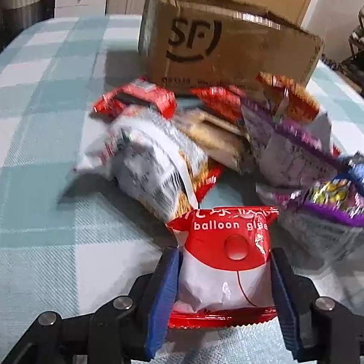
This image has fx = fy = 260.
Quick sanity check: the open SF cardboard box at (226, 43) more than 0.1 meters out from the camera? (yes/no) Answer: yes
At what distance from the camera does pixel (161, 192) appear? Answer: 0.170 meters
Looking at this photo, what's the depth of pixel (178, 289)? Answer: 0.109 meters
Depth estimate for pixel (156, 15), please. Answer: 0.249 meters
